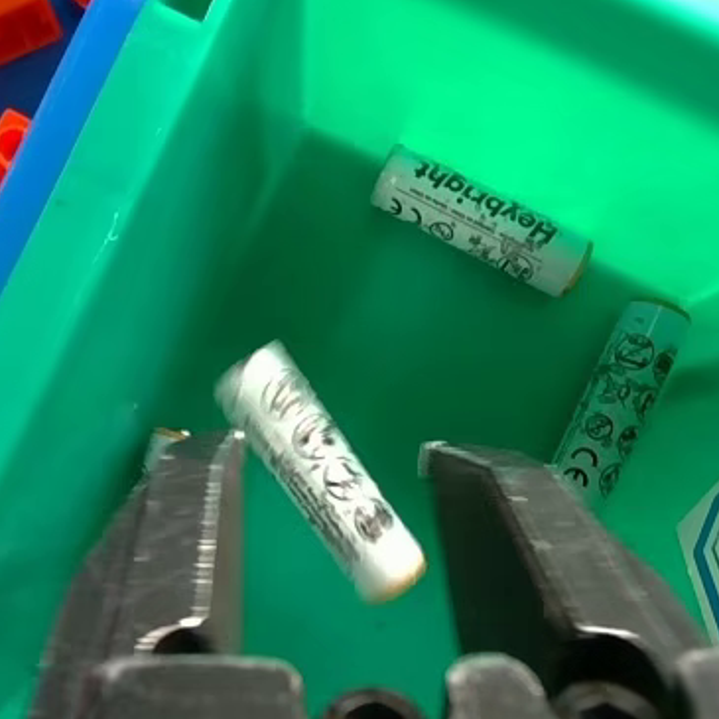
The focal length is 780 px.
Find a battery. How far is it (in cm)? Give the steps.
Location: (320, 469)
Edge pixels: (240, 361), (403, 592)
Size in the image = √((403 - 240)² + (592 - 361)²) = 283 px
Actual size ≈ 4.8 cm
Distance from the camera = focal length · actual size / size in the image = 780 · 4.8 / 283 = 13.2 cm
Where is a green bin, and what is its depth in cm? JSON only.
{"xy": [312, 288], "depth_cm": 18.8}
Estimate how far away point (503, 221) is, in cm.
17.8
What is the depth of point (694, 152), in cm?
13.2
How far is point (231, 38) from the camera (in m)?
0.114
